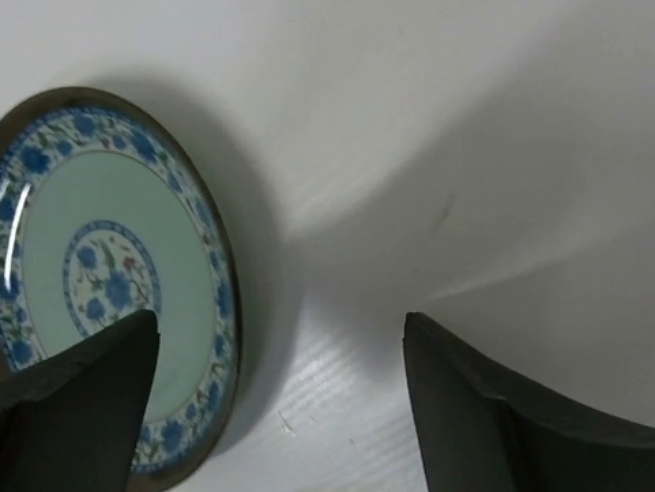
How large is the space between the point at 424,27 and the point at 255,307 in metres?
0.096

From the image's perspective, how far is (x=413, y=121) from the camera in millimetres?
143

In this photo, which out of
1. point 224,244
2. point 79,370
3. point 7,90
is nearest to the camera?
point 79,370

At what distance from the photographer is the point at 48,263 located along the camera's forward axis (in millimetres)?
213

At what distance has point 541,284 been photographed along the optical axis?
0.134 meters

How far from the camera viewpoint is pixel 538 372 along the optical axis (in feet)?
0.447

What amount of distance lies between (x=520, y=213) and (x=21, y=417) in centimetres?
11.4

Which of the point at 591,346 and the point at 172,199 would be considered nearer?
the point at 591,346

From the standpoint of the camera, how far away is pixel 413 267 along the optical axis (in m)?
0.148

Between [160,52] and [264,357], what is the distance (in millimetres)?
108

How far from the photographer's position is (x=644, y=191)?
0.400 feet

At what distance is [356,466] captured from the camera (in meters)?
0.163

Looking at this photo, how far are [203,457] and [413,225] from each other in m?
0.102

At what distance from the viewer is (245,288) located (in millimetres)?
174

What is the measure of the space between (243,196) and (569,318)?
0.326 ft

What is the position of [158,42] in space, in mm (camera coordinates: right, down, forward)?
(-57, -68, 178)

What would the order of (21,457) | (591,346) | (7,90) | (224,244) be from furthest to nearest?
(7,90)
(224,244)
(591,346)
(21,457)

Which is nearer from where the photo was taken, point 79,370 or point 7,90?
point 79,370

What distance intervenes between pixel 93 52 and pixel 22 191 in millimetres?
64

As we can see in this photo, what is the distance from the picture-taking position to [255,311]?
0.173m

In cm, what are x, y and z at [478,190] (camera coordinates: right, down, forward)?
(3.8, -1.4, 13.8)

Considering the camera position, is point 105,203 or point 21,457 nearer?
point 21,457

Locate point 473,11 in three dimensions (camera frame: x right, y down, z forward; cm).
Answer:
(3.6, -5.7, 13.3)
